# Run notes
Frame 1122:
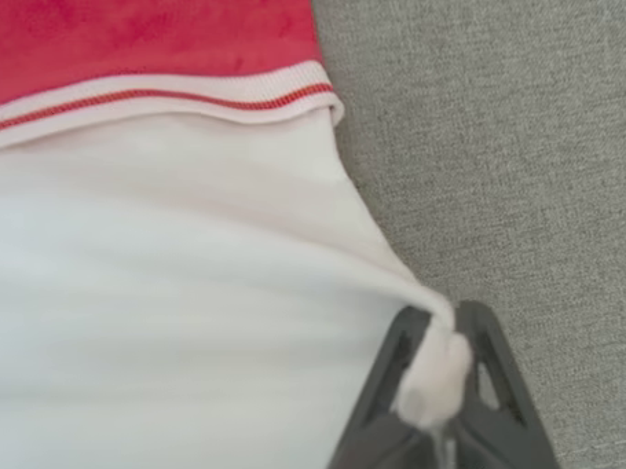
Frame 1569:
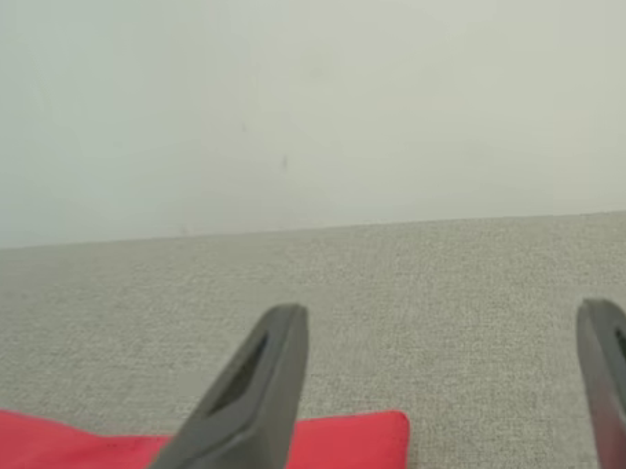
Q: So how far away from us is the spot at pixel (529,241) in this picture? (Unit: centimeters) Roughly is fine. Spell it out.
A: forty-three centimetres
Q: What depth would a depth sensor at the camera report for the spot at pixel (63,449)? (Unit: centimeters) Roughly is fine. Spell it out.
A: twenty-nine centimetres
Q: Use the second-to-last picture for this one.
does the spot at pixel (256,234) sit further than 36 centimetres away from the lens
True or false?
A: false
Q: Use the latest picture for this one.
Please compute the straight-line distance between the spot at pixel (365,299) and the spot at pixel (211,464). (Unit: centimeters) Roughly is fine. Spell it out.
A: thirty-one centimetres
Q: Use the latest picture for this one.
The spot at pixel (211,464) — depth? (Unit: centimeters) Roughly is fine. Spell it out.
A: eight centimetres
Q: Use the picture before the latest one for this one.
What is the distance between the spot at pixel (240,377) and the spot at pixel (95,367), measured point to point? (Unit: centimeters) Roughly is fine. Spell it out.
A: three centimetres
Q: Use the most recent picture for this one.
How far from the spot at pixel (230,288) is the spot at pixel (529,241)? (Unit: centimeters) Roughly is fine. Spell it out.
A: nineteen centimetres
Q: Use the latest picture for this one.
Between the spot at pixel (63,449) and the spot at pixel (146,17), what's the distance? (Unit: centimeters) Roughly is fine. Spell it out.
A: forty-seven centimetres
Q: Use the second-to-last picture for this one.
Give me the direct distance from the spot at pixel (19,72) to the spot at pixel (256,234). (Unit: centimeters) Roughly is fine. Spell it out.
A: seven centimetres
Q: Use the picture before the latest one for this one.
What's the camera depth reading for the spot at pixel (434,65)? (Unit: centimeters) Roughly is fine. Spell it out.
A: nineteen centimetres
